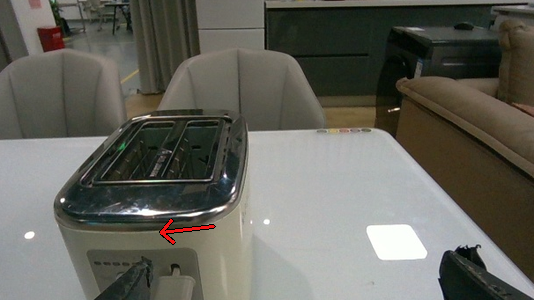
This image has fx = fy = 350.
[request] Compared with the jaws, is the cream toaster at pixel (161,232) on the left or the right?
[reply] Left.
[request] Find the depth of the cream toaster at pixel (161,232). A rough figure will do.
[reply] Roughly 25 cm.
